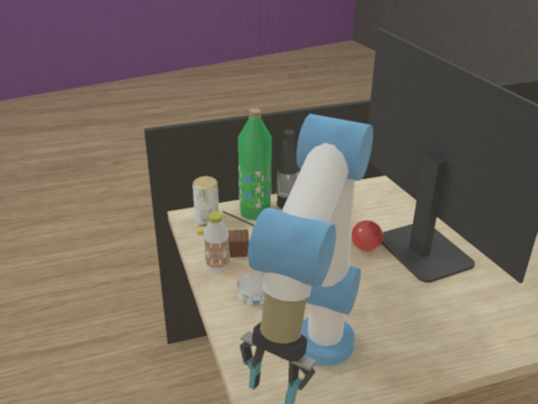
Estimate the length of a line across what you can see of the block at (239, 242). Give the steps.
Actual size ≈ 6.8 cm
Opposite edges: (239, 230), (239, 257)
Apparent size = 257 − 230 = 27 px
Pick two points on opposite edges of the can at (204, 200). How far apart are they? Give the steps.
Actual size ≈ 6.3 cm
Opposite edges: (194, 201), (218, 200)
Apparent size = √((218 − 194)² + (201 − 200)²) = 24 px
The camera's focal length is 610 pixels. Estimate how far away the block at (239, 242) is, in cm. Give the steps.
Depth = focal length × actual size ÷ apparent size = 610 × 6.8 ÷ 27 = 153.6 cm
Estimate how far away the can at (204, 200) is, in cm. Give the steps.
Depth = focal length × actual size ÷ apparent size = 610 × 6.3 ÷ 24 = 160.1 cm
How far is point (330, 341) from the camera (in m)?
1.26
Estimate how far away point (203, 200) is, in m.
1.64
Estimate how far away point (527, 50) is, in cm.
398.4
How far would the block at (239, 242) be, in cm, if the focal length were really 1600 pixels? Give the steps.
Depth = focal length × actual size ÷ apparent size = 1600 × 6.8 ÷ 27 = 403.0 cm
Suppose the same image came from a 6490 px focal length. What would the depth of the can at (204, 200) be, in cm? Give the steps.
Depth = focal length × actual size ÷ apparent size = 6490 × 6.3 ÷ 24 = 1703.6 cm
